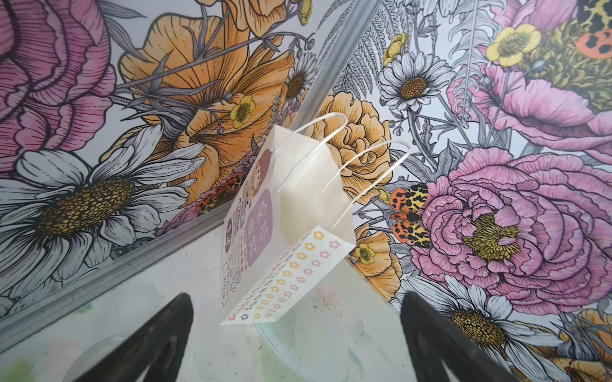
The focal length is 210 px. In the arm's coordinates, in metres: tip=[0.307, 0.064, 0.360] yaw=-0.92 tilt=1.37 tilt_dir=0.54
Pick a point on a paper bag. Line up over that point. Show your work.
Paper bag: at (275, 259)
Spot straight below the gripper: below the picture
Error right in the picture ≈ 0.032 m
Error up in the picture ≈ 0.094 m
Picture right, in the arm's axes = (cos(yaw), sin(yaw)) = (cos(-0.92), sin(-0.92)) = (0.606, -0.796)
Picture up, in the arm's axes = (-sin(yaw), cos(yaw)) = (0.796, 0.606)
Move = error right · picture right + error up · picture up = 0.032 · (0.606, -0.796) + 0.094 · (0.796, 0.606) = (0.094, 0.031) m
New position = tip + move = (0.307, 0.064) + (0.094, 0.031) = (0.401, 0.095) m
Distance to move = √(0.094² + 0.031²) = 0.099 m
Lined up before moving (within 0.02 m)? 0.099 ≥ 0.02, so no
